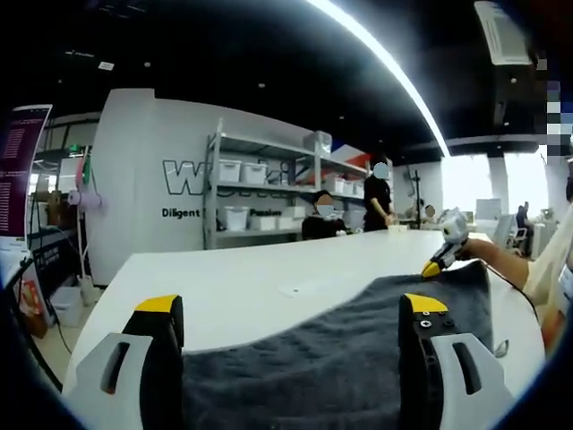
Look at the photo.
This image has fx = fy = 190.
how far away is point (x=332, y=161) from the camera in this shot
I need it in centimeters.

314.1 cm

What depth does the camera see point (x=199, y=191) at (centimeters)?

238.7 cm

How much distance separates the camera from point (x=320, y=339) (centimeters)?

23.6 cm

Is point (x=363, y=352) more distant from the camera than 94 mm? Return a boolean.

True

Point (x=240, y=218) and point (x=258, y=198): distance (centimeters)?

73.4 cm

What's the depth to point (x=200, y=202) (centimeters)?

240.7 cm

